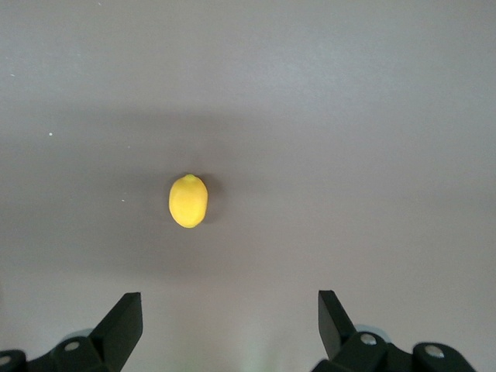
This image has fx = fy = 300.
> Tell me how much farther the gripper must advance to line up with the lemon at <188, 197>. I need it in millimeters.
approximately 318 millimeters
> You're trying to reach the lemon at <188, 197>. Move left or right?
left
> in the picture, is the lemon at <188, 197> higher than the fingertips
yes
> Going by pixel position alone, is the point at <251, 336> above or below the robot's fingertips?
below
